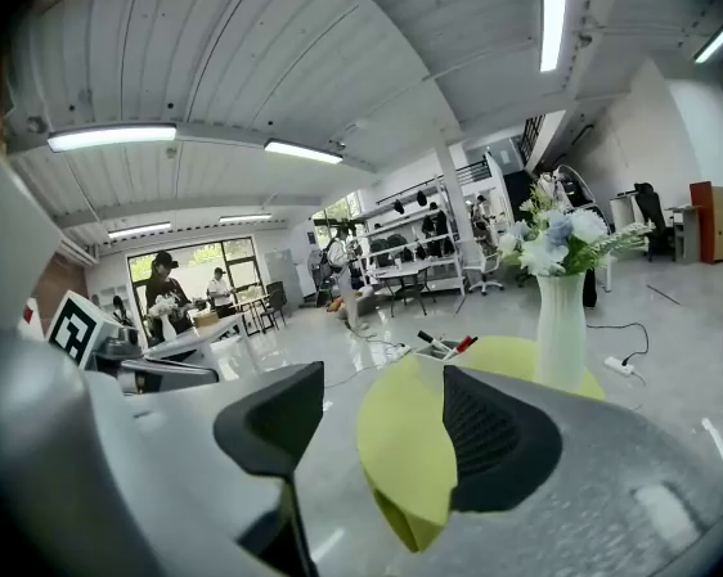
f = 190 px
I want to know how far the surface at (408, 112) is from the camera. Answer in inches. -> 79.0 in
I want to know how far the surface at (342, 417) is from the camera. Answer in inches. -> 46.8 in
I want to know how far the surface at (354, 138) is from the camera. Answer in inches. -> 97.4 in
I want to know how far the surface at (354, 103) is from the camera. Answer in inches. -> 67.9 in
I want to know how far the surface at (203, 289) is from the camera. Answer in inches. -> 175.8 in
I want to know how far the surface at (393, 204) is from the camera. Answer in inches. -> 126.1 in
